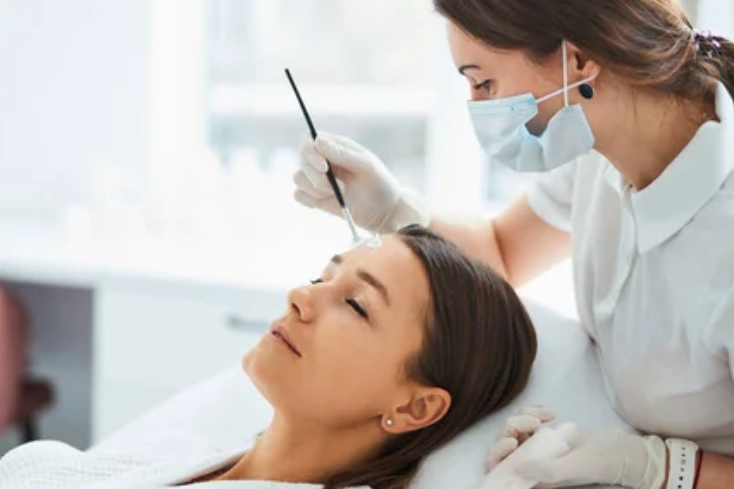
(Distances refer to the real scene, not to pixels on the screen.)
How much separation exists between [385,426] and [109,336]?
1158 mm

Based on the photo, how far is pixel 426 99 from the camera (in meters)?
2.99

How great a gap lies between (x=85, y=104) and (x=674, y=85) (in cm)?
185

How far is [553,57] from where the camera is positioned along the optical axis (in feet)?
4.34

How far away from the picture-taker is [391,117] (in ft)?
9.91

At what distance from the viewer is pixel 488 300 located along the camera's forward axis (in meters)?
1.39

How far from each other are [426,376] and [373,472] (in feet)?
0.42

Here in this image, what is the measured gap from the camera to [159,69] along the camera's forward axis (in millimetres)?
2827

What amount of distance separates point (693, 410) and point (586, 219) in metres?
0.31

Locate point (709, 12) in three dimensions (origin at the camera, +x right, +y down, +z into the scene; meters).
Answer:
(0.73, -0.49, 2.41)

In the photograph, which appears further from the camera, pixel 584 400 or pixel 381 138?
pixel 381 138

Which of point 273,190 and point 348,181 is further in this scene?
point 273,190

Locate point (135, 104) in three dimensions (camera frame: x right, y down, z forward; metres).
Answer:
(-0.57, -0.35, 2.81)

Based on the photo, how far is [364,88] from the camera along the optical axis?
3.03 metres

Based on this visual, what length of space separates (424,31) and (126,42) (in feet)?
2.49

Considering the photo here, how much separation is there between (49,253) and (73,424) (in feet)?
2.29

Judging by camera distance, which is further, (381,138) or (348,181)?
(381,138)

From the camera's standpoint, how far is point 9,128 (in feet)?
9.54

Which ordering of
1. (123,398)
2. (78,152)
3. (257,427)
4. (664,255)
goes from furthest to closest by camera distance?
1. (78,152)
2. (123,398)
3. (257,427)
4. (664,255)

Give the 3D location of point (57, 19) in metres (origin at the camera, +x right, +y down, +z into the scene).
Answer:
(-0.78, -0.57, 2.84)

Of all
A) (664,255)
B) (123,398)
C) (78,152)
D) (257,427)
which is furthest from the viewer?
(78,152)

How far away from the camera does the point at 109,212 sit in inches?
106

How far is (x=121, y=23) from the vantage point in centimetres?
280
